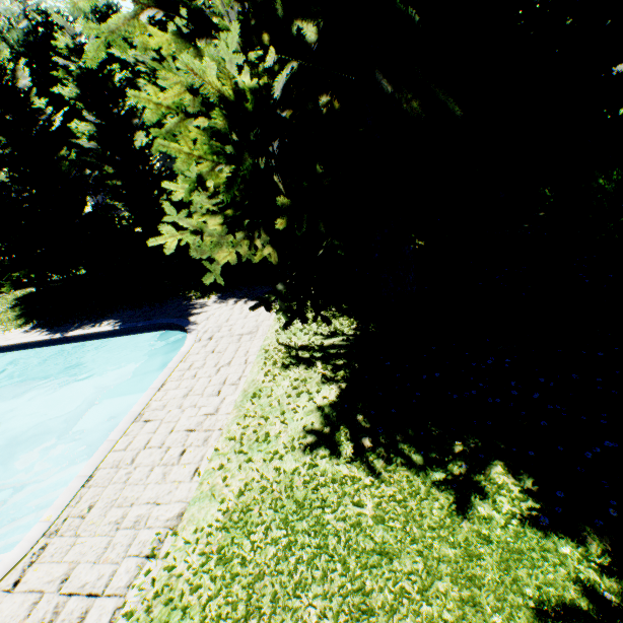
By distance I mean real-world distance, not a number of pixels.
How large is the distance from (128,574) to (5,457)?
1018 cm

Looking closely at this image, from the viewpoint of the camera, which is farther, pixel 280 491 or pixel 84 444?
pixel 84 444

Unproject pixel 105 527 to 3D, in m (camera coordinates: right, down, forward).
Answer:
(-3.26, 3.41, 5.09)

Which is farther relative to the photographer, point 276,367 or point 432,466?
point 276,367

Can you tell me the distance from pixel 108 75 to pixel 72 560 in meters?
20.0

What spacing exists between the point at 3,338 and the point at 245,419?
1507 cm

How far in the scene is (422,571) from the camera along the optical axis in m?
3.69

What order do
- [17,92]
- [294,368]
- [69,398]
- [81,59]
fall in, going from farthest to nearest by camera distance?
[17,92] > [81,59] > [69,398] > [294,368]

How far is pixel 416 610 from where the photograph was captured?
3.38 metres

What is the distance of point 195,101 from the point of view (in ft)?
19.2

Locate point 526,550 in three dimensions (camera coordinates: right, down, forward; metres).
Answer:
(2.43, 2.72, 3.66)

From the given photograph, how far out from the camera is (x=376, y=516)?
4.32 meters

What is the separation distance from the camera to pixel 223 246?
7.44 meters

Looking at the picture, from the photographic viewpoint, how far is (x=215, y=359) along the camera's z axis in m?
9.00

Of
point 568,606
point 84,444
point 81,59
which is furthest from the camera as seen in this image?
point 81,59

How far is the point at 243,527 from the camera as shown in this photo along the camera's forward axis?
15.1ft

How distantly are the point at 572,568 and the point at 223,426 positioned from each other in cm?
554

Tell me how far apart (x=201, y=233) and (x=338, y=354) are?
13.7 feet

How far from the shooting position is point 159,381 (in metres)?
8.54

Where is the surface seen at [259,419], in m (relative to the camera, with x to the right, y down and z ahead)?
(-1.06, 2.19, 6.52)

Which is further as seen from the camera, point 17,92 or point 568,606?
point 17,92

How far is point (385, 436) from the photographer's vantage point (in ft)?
17.8

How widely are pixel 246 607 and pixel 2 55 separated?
26.3 meters
